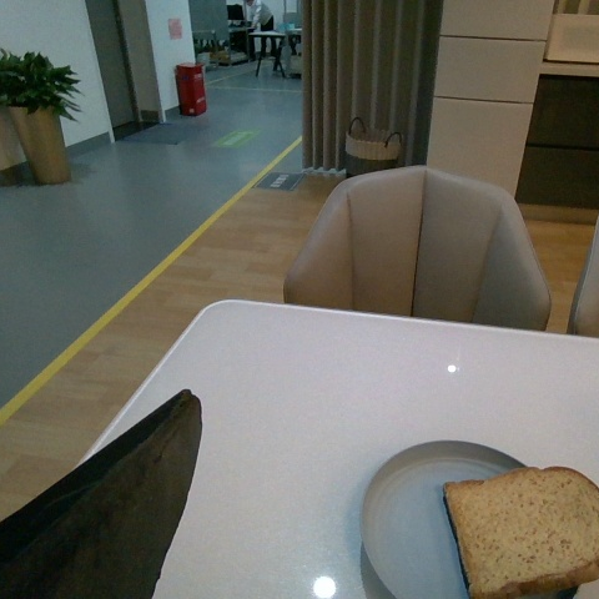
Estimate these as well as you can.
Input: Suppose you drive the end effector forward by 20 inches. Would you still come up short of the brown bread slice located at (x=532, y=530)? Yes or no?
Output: no
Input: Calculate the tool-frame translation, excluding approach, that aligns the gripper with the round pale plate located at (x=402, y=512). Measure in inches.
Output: right: 1.4 inches; down: 13.6 inches
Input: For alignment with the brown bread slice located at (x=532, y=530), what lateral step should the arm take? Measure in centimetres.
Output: right: 14.5 centimetres
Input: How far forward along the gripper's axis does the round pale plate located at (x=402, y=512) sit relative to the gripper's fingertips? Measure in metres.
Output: about 0.241 metres
